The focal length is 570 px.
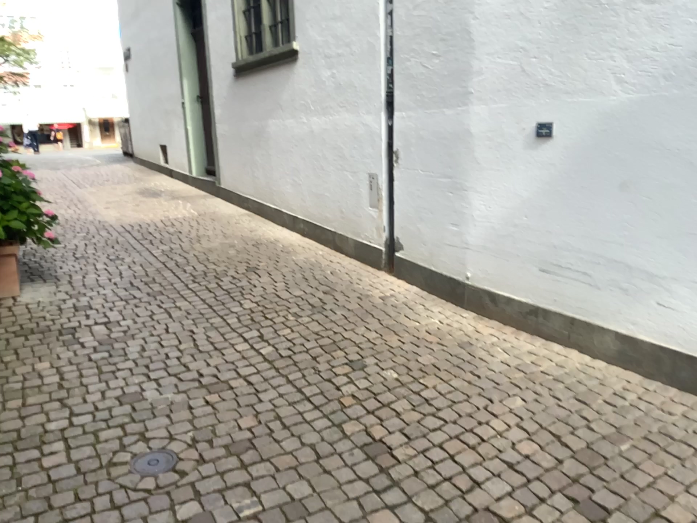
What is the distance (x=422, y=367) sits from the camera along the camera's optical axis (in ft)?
10.4

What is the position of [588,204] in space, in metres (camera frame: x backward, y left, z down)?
(-3.06, -1.32, -0.31)

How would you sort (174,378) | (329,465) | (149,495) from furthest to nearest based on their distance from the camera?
(174,378) > (329,465) > (149,495)

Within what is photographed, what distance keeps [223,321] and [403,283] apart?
144 cm

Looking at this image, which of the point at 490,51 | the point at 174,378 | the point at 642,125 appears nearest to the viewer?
the point at 642,125

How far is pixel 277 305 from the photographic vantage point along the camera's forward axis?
4152mm

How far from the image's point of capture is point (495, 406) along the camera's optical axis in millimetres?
2744

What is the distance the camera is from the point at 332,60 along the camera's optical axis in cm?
494

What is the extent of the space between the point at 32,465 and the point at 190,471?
65 centimetres

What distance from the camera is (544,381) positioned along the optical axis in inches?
115

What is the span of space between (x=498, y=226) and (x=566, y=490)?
1.81m

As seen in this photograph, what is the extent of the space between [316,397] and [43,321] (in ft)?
6.91

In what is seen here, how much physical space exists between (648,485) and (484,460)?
0.61 metres

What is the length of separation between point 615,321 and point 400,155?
2.06 metres

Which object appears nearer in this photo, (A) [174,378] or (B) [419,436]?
(B) [419,436]

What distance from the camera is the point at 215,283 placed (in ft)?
15.2

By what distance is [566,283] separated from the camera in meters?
3.24

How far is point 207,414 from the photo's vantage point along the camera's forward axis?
2754 mm

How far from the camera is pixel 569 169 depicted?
3121mm

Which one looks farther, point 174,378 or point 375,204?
point 375,204

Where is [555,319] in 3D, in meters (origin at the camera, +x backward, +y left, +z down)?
(-3.33, -1.24, 0.33)

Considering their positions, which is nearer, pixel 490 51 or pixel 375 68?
pixel 490 51

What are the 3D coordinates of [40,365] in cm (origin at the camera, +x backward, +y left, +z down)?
(-321, 170, 58)
